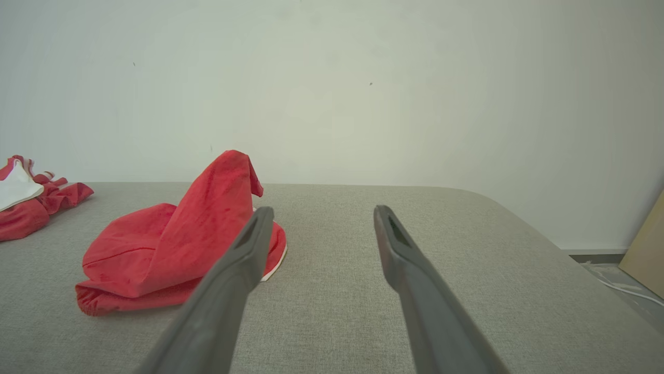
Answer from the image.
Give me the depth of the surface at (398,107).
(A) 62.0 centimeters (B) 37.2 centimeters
(A)
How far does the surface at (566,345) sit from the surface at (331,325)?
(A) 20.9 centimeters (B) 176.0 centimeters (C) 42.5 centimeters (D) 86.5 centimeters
(A)
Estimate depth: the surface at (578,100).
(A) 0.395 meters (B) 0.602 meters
(B)
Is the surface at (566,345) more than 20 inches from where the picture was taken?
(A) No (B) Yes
(A)
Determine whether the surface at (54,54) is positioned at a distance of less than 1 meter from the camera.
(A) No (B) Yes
(B)
